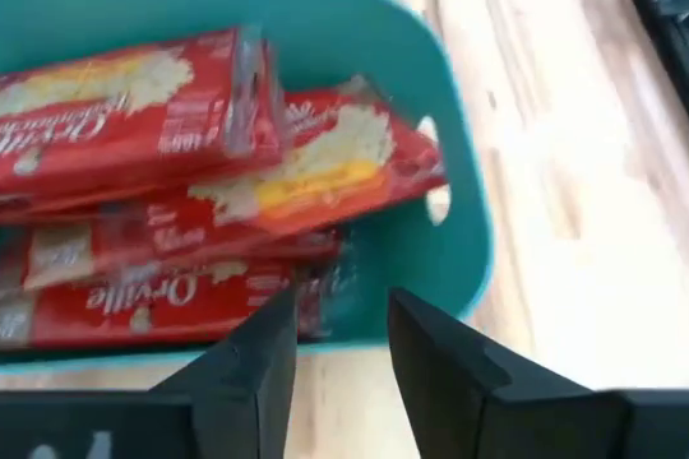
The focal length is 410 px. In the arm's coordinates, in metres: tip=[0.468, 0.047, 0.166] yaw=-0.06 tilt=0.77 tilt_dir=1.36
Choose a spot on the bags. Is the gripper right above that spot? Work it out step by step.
Bags: pixel (157, 166)
Where the gripper would land: (286, 363)
Gap right in the image ≈ -0.069 m
Gap up in the image ≈ 0.068 m
Image right, in the arm's axes = (cos(yaw), sin(yaw)) = (cos(-0.06), sin(-0.06)) = (0.998, -0.060)
Image up, in the arm's axes = (-sin(yaw), cos(yaw)) = (0.060, 0.998)
Move = gap right · image right + gap up · image up = -0.069 · (0.998, -0.060) + 0.068 · (0.060, 0.998) = (-0.065, 0.072) m
New position = tip + move = (0.468, 0.047) + (-0.065, 0.072) = (0.403, 0.119) m
Distance to move = √((-0.065)² + 0.072²) = 0.097 m
Lined up (within 0.02 m)? 0.097 ≥ 0.02, so no
